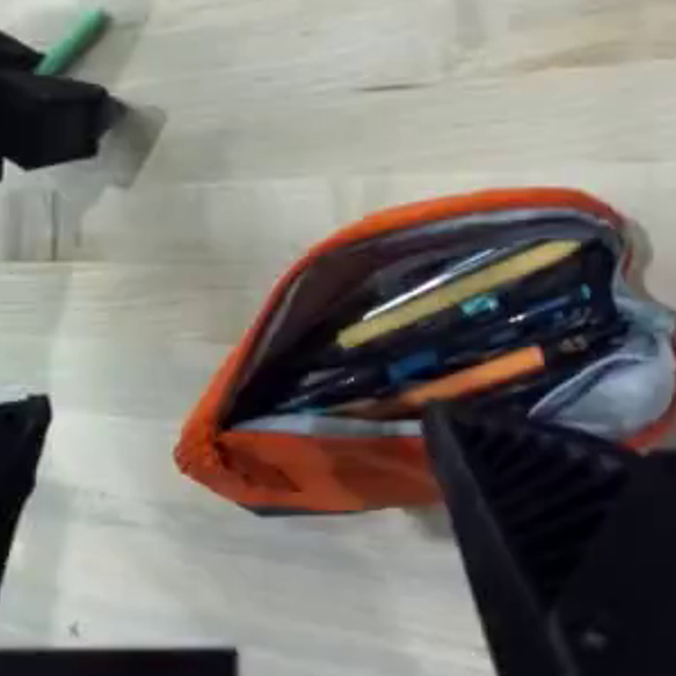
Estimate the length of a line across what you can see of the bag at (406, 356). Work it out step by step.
Physical size ≈ 19.0 cm
Endpoints: (191, 413), (637, 297)
Apparent size = √((637 - 191)² + (413 - 297)²) = 461 px
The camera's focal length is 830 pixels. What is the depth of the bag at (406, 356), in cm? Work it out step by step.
Distance from the camera = focal length × physical size / apparent size = 830 × 19.0 / 461 = 34.2 cm
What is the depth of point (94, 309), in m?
0.505
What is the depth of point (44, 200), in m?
0.528
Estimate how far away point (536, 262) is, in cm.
36.0
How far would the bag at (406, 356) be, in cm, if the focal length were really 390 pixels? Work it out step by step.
Distance from the camera = focal length × physical size / apparent size = 390 × 19.0 / 461 = 16.1 cm
